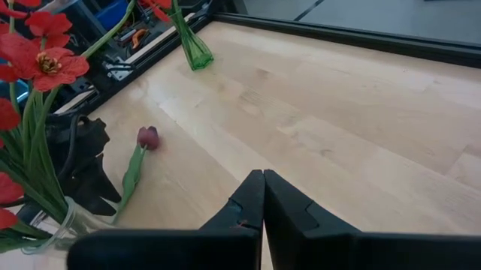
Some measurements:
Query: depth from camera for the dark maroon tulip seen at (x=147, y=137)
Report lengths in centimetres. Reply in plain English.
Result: The camera is separated from the dark maroon tulip seen at (x=147, y=137) by 42.8 centimetres.
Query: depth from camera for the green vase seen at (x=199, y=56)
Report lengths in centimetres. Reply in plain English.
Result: The camera is separated from the green vase seen at (x=199, y=56) by 55.7 centimetres.
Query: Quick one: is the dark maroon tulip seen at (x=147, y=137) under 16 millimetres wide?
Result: no
